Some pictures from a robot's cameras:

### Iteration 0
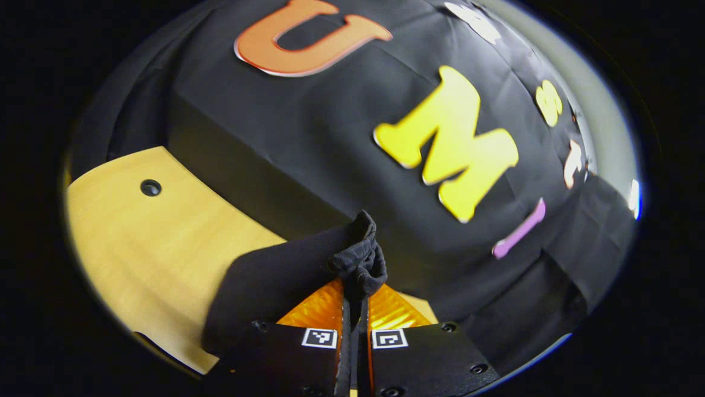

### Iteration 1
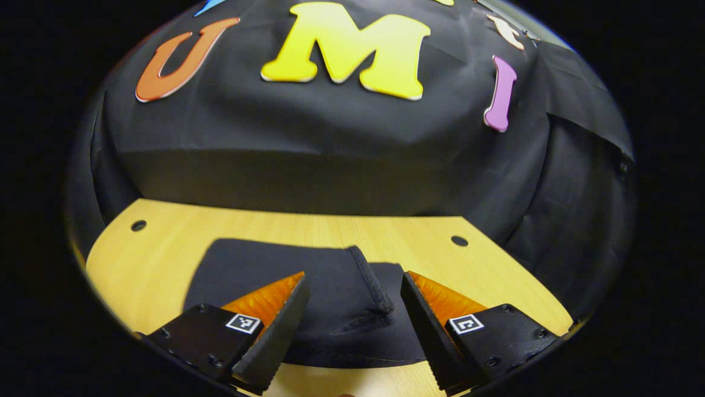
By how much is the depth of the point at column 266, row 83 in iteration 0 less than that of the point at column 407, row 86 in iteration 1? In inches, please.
2.2 inches
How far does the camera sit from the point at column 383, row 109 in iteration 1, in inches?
14.6 inches
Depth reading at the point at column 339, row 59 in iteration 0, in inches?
11.5 inches
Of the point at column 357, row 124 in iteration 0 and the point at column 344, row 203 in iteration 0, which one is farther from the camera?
The point at column 344, row 203 in iteration 0
